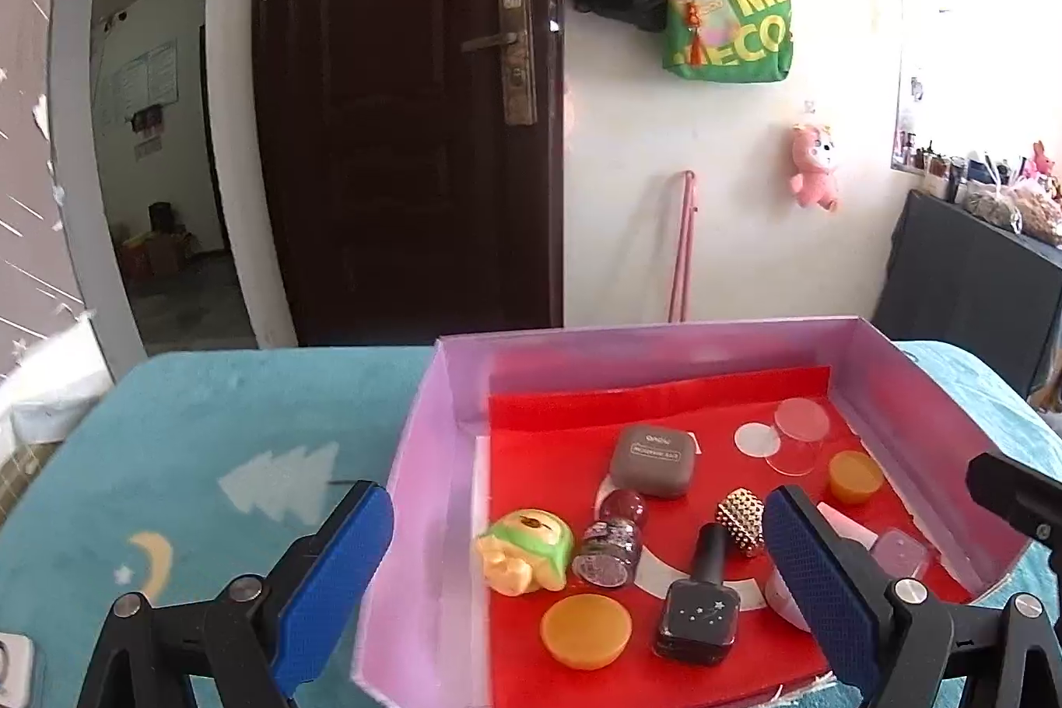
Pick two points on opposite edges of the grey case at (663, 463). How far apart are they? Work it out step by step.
Physical size ≈ 4.6 cm
Endpoints: (613, 452), (694, 470)
Apparent size = √((694 - 613)² + (470 - 452)²) = 83 px
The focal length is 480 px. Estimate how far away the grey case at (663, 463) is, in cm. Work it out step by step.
Distance = focal length · physical size / apparent size = 480 · 4.6 / 83 = 26.6 cm
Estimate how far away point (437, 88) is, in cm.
79.1
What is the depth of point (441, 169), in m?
0.879
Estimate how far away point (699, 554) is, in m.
0.207
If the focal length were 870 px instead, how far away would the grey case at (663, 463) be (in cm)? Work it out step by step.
Distance = focal length · physical size / apparent size = 870 · 4.6 / 83 = 48.2 cm
